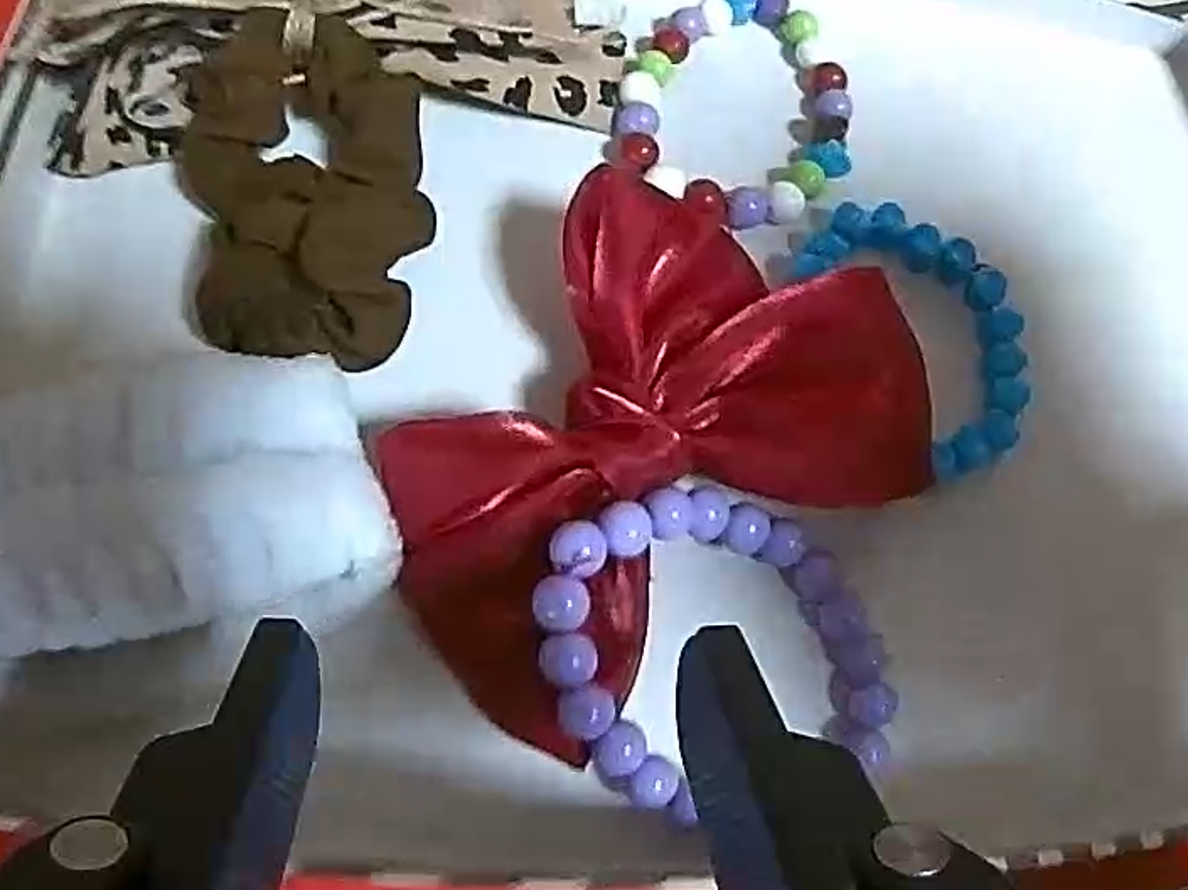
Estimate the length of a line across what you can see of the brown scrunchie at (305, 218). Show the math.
True size: about 4.8 cm
Opposite edges: (193, 202), (421, 177)
Apparent size = sqrt((421 - 193)^2 + (202 - 177)^2) = 229 px
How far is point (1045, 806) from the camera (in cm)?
17.3
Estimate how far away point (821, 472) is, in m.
0.183
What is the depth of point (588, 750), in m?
0.168
